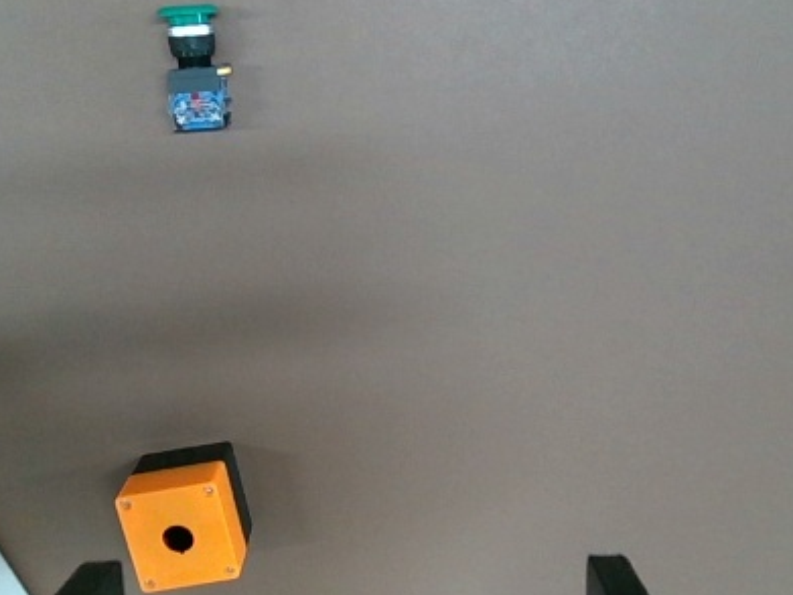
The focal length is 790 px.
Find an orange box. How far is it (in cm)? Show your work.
Location: (181, 506)
Edge pixels: (172, 452), (195, 584)
Span in pixels = √((195 - 172)² + (584 - 452)²) = 134 px
Actual span ≈ 9.6 cm
Distance from the camera = focal length · actual span / span in pixels = 790 · 9.6 / 134 = 56.6 cm
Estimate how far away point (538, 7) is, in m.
0.523
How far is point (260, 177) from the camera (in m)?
0.546
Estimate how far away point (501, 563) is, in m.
0.637
